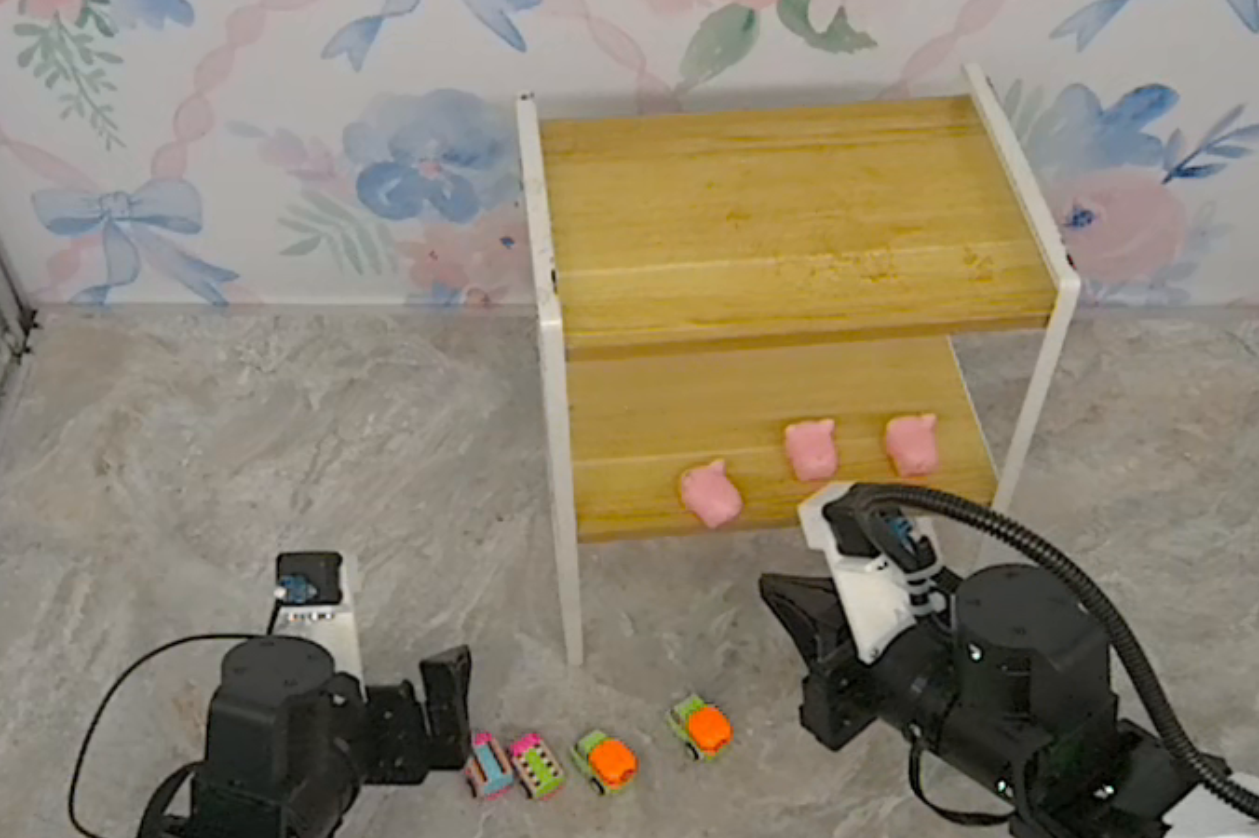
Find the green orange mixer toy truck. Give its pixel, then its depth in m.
(609, 762), 0.930 m
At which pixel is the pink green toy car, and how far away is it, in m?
(541, 773), 0.922 m
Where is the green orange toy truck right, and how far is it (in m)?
(704, 729), 0.948 m
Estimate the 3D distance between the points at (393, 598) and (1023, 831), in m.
0.526
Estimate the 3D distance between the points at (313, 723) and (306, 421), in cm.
49.8
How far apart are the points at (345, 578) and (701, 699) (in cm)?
29.4
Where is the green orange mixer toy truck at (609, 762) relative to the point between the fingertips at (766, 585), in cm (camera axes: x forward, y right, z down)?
9.6, -9.3, 12.7
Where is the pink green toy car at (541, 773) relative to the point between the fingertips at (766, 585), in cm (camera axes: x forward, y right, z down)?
8.8, -13.9, 13.3
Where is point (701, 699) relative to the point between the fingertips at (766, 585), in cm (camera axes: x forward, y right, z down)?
14.1, -2.8, 9.2
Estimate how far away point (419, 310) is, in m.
1.248
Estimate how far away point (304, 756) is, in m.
0.702
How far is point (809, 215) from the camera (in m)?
0.818
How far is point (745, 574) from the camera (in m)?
1.057
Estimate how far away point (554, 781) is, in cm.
92.1
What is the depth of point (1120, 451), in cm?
113.3
